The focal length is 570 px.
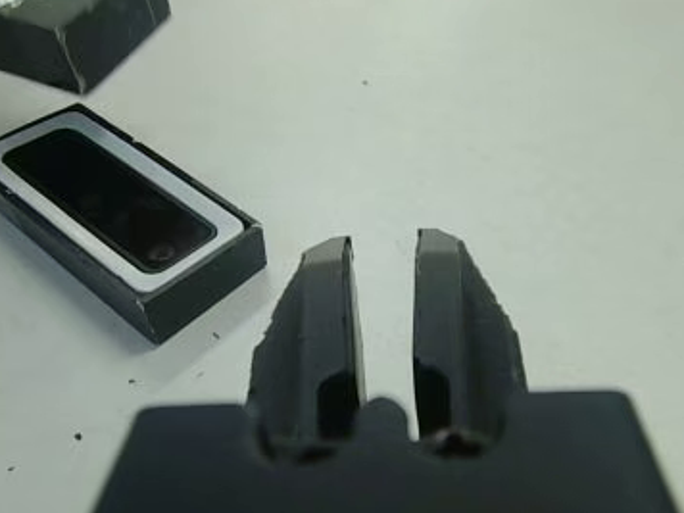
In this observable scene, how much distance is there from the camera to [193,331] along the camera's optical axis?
195 mm

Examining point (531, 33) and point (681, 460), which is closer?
point (681, 460)

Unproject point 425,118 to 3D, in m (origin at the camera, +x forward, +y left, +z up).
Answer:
(0.284, -0.042, 0.069)

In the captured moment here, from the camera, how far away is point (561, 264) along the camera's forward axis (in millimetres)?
218

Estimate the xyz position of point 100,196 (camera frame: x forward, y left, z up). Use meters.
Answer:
(0.209, 0.084, 0.021)

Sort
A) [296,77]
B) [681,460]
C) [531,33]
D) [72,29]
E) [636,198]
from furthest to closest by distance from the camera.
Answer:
[531,33]
[296,77]
[636,198]
[72,29]
[681,460]

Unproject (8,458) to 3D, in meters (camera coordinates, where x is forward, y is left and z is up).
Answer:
(0.166, 0.092, -0.056)

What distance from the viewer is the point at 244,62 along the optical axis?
0.32 meters

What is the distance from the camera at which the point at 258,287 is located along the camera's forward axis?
8.21 inches

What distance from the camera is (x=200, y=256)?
189 millimetres

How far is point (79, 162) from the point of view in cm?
22.1

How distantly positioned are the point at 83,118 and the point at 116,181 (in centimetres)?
4.4

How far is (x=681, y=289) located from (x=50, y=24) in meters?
0.24

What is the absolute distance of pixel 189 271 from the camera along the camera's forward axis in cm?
18.5

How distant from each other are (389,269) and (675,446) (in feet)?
0.37

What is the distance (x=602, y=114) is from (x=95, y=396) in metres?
0.27

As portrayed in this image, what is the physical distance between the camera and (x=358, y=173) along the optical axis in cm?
25.4

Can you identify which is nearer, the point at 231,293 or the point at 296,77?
the point at 231,293

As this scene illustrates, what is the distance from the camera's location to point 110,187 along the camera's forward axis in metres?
0.21

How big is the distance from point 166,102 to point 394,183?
0.12 m

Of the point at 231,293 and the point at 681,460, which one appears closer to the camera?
the point at 681,460

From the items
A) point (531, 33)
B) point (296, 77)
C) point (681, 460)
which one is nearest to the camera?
point (681, 460)

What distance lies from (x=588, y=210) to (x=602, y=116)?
0.08 metres
